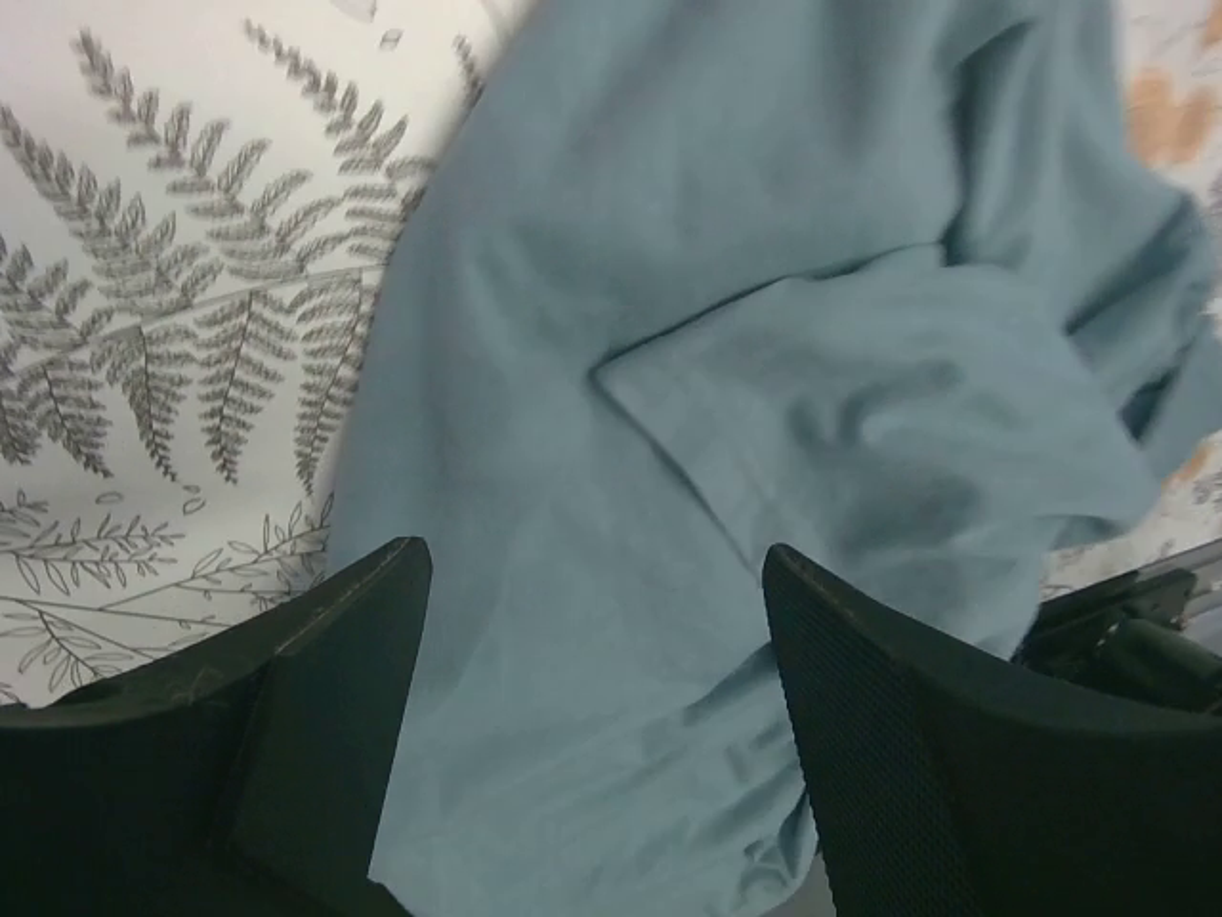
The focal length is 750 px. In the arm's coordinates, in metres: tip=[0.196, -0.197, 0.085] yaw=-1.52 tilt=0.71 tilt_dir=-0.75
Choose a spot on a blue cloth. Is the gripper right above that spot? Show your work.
Blue cloth: pixel (829, 277)
Where the gripper would land: (461, 447)
Offset right in the picture ≈ 0.083 m
Offset up in the picture ≈ 0.044 m
Picture right, in the arm's axes = (cos(yaw), sin(yaw)) = (cos(-1.52), sin(-1.52)) = (0.051, -0.999)
Picture up, in the arm's axes = (-sin(yaw), cos(yaw)) = (0.999, 0.051)
Move = offset right * picture right + offset up * picture up = 0.083 * (0.051, -0.999) + 0.044 * (0.999, 0.051) = (0.048, -0.081) m
Target = tip + move = (0.196, -0.197) + (0.048, -0.081) = (0.244, -0.278) m
Distance to move = sqrt(0.048^2 + (-0.081)^2) = 0.094 m
Lined up (within 0.02 m)? 0.094 >= 0.02, so no
